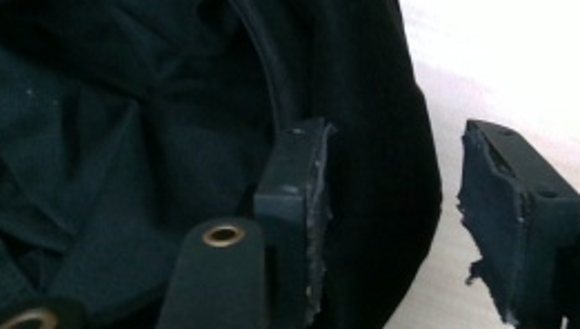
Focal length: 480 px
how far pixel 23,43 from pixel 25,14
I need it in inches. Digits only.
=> 0.6
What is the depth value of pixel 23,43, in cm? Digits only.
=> 21.2
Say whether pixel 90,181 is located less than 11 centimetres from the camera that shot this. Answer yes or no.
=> No.
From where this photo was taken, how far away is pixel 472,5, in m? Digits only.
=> 0.221
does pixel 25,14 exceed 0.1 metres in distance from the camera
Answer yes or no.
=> Yes.
